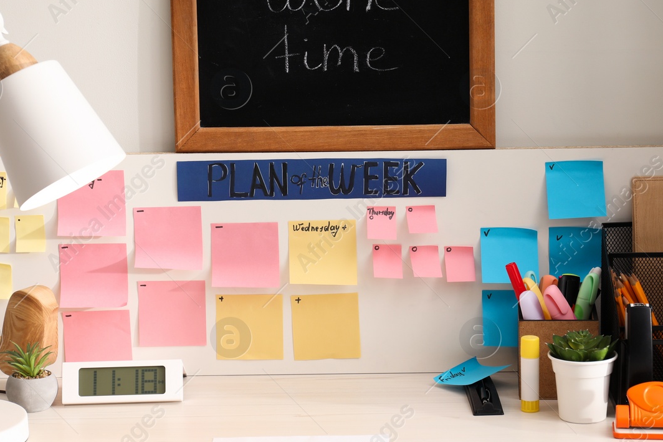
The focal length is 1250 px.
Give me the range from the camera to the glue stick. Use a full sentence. Measured from the camera, the glue stick is 157 cm away.
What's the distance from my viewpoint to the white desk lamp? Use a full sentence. The distance between the lens and the white desk lamp is 130 cm.
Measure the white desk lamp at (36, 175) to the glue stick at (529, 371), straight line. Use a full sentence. The distance from the white desk lamp at (36, 175) to the glue stick at (529, 371) is 66 cm.
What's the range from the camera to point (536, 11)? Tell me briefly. Looking through the camera, point (536, 11) is about 169 cm away.
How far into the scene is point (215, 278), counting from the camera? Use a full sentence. The estimated depth of point (215, 278) from the camera is 171 cm.
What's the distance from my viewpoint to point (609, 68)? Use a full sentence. The distance between the camera and point (609, 68) comes out to 170 cm.
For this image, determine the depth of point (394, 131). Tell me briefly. The camera sees point (394, 131) at a depth of 169 cm.
